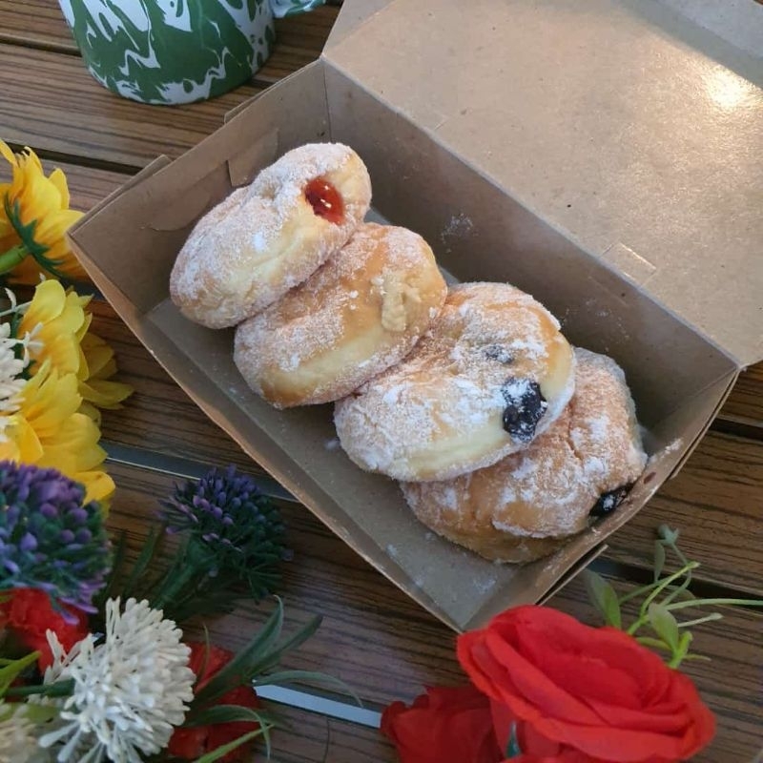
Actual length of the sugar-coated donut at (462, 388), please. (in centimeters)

My estimate is 8.5 cm.

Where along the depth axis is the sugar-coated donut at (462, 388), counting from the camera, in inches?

It's roughly 16.2 in from the lens.

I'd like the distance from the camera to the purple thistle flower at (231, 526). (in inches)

Estimated at 16.2 in.

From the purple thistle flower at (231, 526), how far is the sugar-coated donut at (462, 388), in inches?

approx 3.6 in

